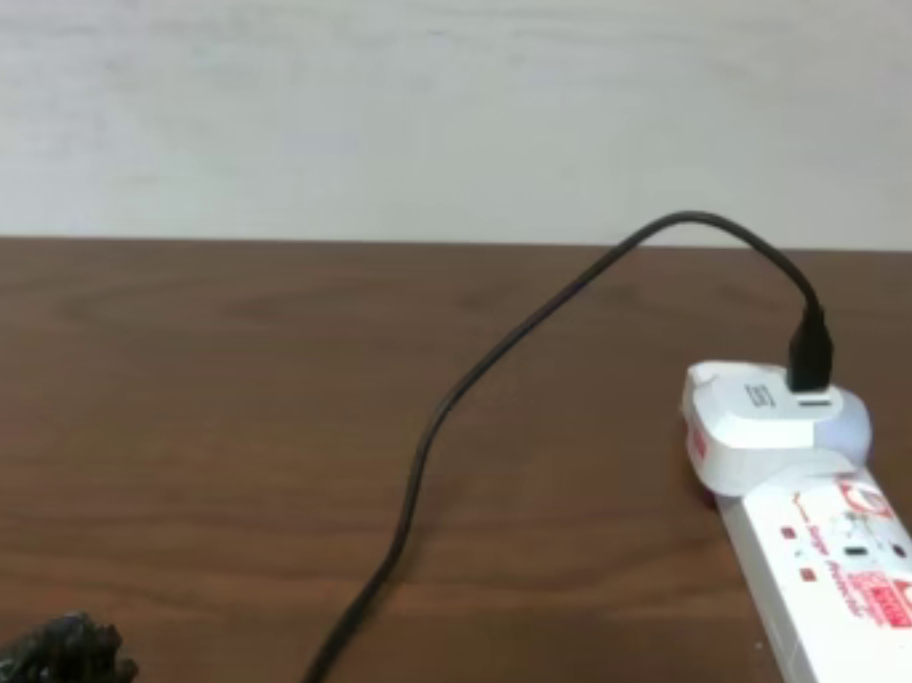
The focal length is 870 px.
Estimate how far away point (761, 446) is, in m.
0.333
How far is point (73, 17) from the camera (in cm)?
52.1
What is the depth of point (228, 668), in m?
0.292
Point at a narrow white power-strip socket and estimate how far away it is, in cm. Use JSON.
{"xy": [873, 644], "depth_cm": 27.9}
